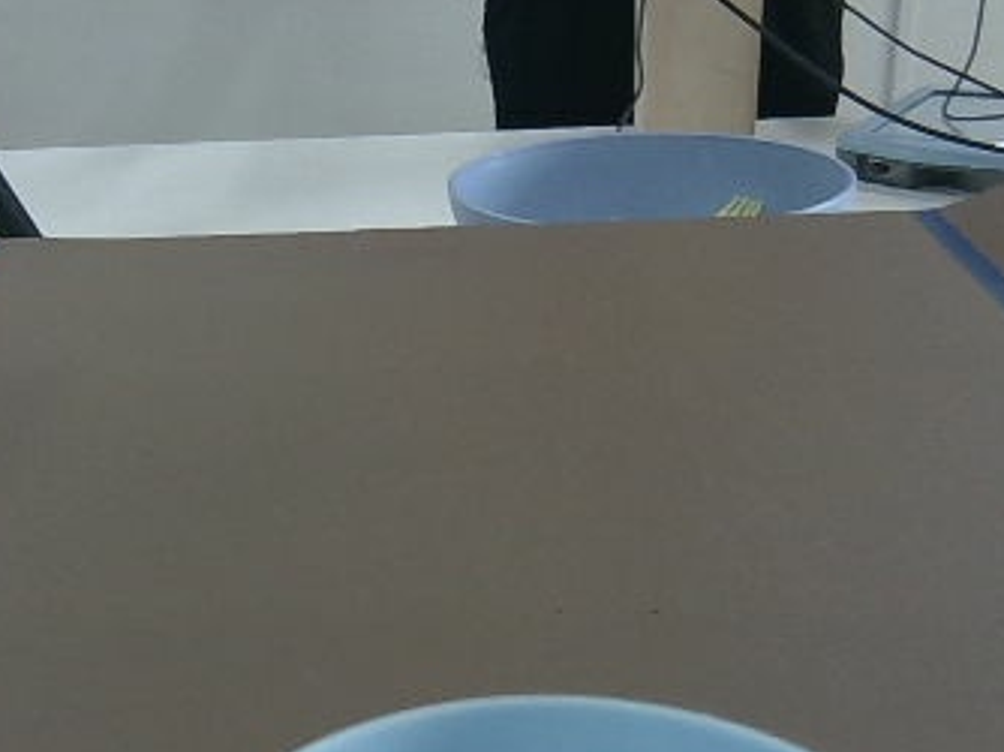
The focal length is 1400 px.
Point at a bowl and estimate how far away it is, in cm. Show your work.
Position in the image: (599, 175)
Edge pixels: (448, 181), (845, 168)
Apparent size = sqrt((845 - 448)^2 + (181 - 168)^2) = 397 px
Physical size ≈ 19.7 cm
Depth = focal length * physical size / apparent size = 1400 * 19.7 / 397 = 69.5 cm
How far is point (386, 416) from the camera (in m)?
0.42
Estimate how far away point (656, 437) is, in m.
0.40
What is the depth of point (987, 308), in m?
0.48
